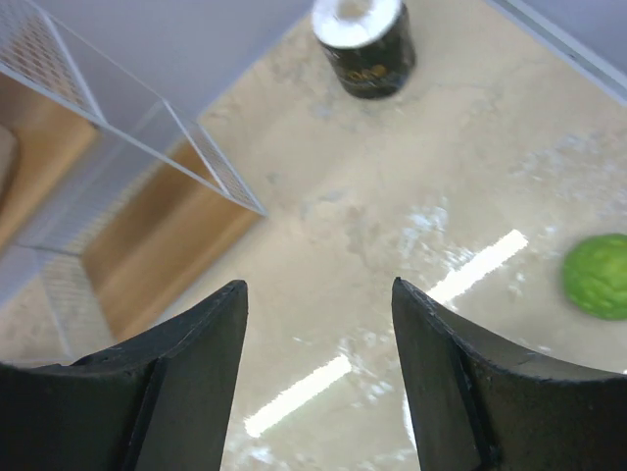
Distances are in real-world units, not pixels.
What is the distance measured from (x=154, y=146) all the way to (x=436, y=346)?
0.590m

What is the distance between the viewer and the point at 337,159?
48.9 centimetres

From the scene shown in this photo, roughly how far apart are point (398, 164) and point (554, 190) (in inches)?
6.52

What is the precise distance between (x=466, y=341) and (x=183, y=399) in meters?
0.063

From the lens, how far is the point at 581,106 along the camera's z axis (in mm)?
395

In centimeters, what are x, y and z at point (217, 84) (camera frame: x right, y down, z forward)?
(-15.7, -23.8, 58.4)

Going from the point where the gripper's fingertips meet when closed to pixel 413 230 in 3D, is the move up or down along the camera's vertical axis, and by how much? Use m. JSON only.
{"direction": "up", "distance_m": 0.031}

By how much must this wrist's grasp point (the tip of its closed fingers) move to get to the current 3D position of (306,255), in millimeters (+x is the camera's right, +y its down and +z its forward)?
(-17, -1, 328)

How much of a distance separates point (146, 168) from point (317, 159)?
29.1 centimetres

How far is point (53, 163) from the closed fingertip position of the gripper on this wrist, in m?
0.264

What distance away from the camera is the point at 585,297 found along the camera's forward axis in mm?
317

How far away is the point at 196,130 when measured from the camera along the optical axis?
0.566m

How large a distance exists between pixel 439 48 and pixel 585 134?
7.71 inches

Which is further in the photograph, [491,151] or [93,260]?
[93,260]

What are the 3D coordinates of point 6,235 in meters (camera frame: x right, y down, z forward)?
(-0.251, -0.004, 0.303)

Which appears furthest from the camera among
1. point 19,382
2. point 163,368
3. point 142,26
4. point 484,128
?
point 142,26

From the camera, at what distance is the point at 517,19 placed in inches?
17.54

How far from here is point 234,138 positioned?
561 mm

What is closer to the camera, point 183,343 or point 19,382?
point 19,382

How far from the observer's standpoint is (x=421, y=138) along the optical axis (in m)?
0.453

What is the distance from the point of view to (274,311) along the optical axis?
0.478 metres

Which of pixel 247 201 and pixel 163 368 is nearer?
pixel 163 368

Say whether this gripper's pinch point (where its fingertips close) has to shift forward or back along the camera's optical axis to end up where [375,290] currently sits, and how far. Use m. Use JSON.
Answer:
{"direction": "forward", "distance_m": 0.286}

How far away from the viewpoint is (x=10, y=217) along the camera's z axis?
0.305 metres

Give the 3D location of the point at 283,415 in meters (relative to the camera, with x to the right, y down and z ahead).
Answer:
(-0.044, 0.202, 0.446)

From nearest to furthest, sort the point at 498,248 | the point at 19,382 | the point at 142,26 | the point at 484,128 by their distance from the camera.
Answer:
the point at 19,382
the point at 498,248
the point at 484,128
the point at 142,26

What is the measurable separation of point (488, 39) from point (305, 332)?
40.6 cm
